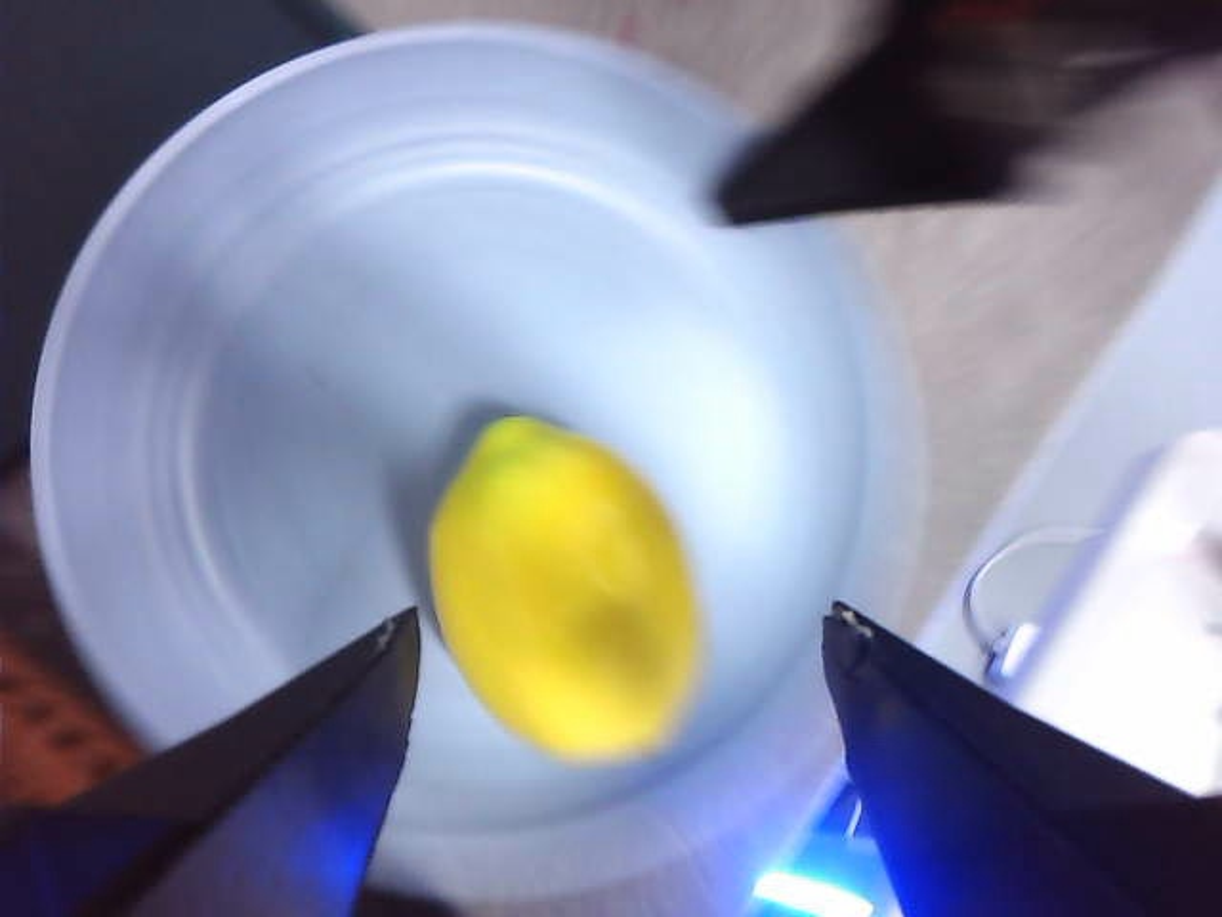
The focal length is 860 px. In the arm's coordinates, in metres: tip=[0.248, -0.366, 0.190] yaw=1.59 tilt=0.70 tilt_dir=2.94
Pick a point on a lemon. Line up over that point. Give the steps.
Lemon: pixel (562, 583)
Spot straight below the gripper: (568, 674)
Offset right in the picture: about -0.002 m
Offset up in the picture: about 0.020 m
Picture right, in the arm's axes = (cos(yaw), sin(yaw)) = (cos(1.59), sin(1.59)) = (-0.019, 1.000)
Picture up, in the arm's axes = (-sin(yaw), cos(yaw)) = (-1.000, -0.019)
Move = offset right * picture right + offset up * picture up = -0.002 * (-0.019, 1.000) + 0.020 * (-1.000, -0.019) = (-0.020, -0.002) m
Target = tip + move = (0.248, -0.366) + (-0.020, -0.002) = (0.228, -0.368) m
Length of the move = sqrt((-0.020)^2 + (-0.002)^2) = 0.02010 m
Lined up before the move (within 0.02 m)? 0.02010 >= 0.02, so no
